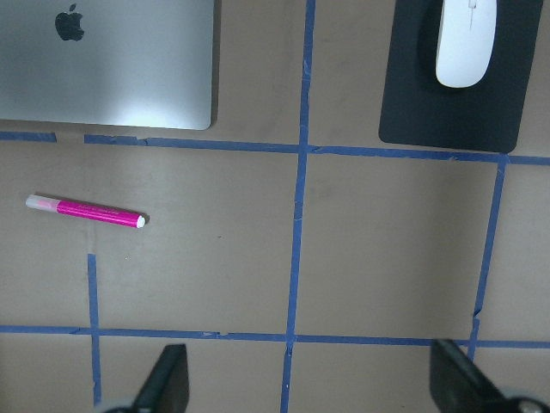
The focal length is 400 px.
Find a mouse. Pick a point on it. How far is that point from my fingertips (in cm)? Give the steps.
Where the fingertips would meet: pixel (307, 353), depth ≈ 16.0 cm
Mouse: pixel (466, 43), depth ≈ 42.1 cm
Ahead = object depth - fingertip depth = 42.1 - 16.0 = 26.1 cm
Right of the fingertips ≈ 18.7 cm
Down from the fingertips ≈ -23.0 cm
Total distance = √(ahead² + right² + down²) = √(26.1² + 18.7² + (-23.0)²) = 39.5 cm
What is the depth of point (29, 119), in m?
0.440
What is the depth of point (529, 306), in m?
0.511
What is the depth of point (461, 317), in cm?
51.1
